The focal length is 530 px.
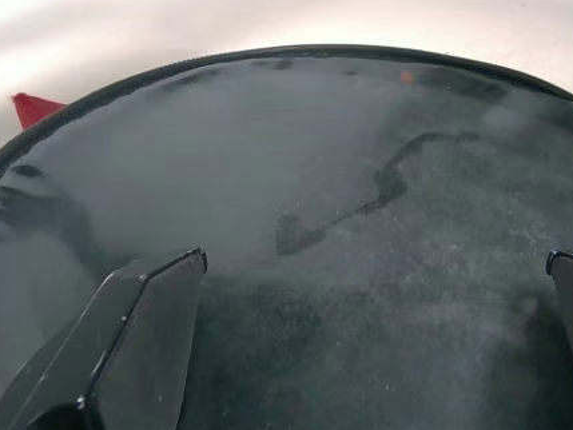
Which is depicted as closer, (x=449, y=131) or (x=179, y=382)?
(x=179, y=382)

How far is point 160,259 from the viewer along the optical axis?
8.9 cm

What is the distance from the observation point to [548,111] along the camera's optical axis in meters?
0.153

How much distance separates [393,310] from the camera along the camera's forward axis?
109 millimetres

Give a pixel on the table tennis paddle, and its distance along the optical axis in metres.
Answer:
(350, 221), 0.128 metres

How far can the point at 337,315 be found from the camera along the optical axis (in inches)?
4.28

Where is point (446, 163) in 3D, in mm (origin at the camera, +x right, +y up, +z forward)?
(43, 14, 140)

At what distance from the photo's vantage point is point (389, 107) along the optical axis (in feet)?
0.522

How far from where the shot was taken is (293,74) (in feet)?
0.564

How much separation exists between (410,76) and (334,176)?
53 millimetres

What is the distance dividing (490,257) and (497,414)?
0.130 feet

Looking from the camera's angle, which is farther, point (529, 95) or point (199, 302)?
point (529, 95)

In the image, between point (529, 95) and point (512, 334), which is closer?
point (512, 334)

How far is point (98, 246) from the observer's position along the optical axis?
0.123 meters

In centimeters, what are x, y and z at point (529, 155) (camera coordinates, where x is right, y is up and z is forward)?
(6.7, 1.6, 13.9)

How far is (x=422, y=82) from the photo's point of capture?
0.167 m

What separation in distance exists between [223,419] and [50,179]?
0.259 ft
